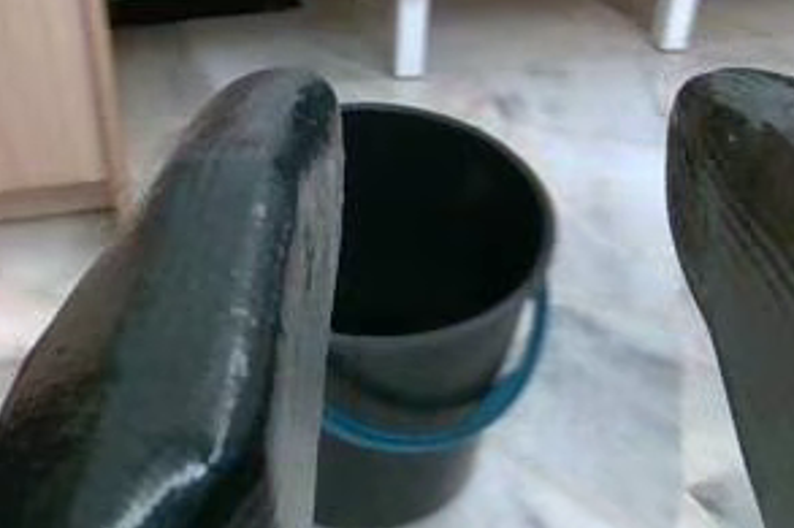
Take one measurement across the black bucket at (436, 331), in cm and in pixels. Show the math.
True size ≈ 32.6 cm
Opposite edges: (424, 516), (451, 119)
Size in pixels = √((451 − 424)² + (516 − 119)²) = 398 px
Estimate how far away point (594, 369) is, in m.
1.05
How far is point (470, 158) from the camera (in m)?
0.92
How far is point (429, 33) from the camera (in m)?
1.53
